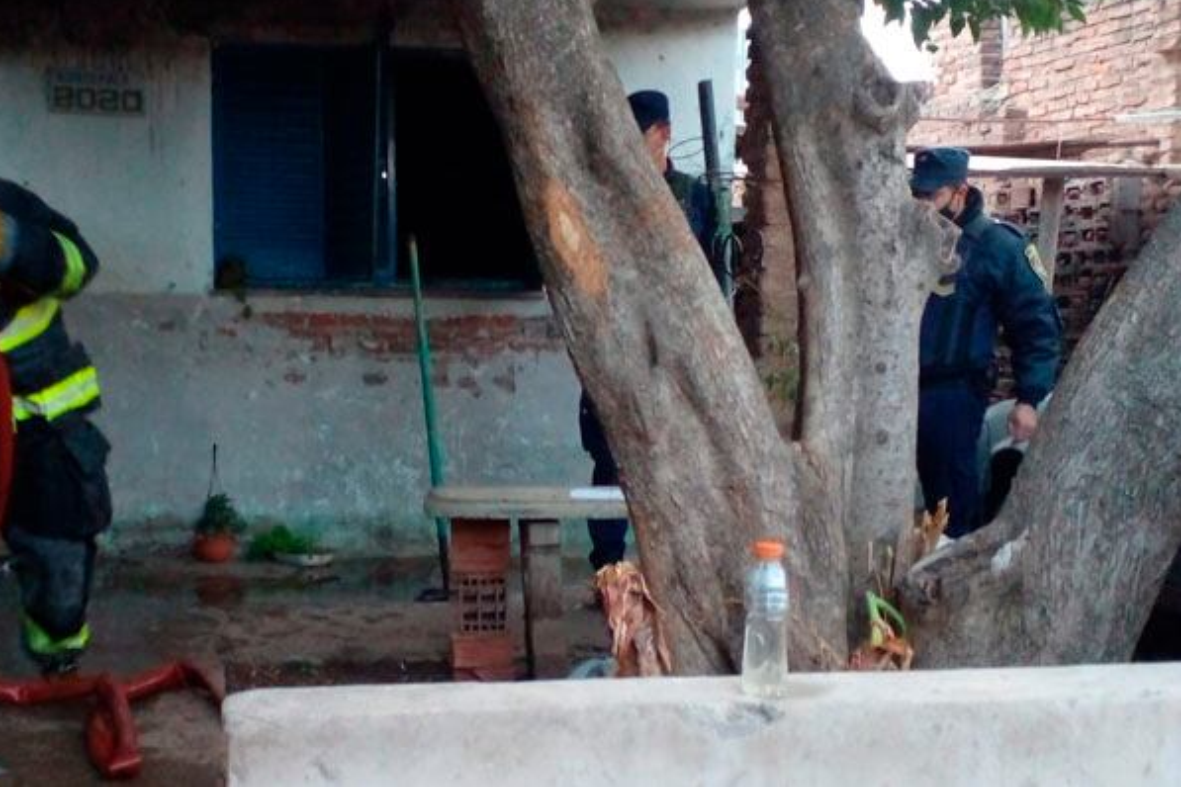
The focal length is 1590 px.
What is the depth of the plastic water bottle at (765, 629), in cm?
291.8
